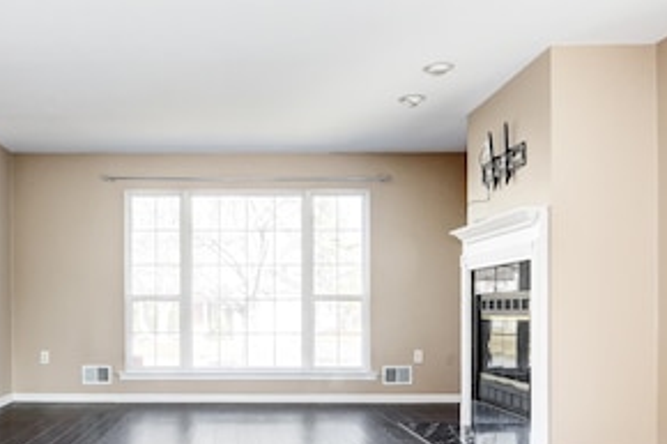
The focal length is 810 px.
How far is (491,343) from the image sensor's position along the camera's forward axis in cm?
599

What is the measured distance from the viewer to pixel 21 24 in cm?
431

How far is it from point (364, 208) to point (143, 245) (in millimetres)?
2242

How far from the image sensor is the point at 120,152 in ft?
26.1

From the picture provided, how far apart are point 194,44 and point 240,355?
3.98 meters

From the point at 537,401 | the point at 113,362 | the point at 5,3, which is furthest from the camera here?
the point at 113,362

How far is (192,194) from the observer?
806 cm

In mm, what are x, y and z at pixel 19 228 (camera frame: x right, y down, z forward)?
(-3132, 58, 7749)

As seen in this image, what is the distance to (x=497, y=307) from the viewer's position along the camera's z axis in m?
5.85

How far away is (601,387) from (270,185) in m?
4.06

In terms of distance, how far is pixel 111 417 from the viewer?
21.5 ft

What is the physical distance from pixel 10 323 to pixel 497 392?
15.4ft

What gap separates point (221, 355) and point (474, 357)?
2.73m

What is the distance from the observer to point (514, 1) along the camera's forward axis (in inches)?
173

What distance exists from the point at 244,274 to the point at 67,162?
2.11m

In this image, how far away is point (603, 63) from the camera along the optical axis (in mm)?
5223

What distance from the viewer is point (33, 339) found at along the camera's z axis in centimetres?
765

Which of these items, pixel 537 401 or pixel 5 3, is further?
pixel 537 401

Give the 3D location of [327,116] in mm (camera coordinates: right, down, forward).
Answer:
(-74, -836, 6722)

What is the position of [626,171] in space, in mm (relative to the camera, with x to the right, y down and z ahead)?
(1683, -273, 5164)

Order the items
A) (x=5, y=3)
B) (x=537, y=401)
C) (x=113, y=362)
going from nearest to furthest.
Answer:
(x=5, y=3) → (x=537, y=401) → (x=113, y=362)

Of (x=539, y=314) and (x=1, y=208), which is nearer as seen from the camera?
(x=539, y=314)
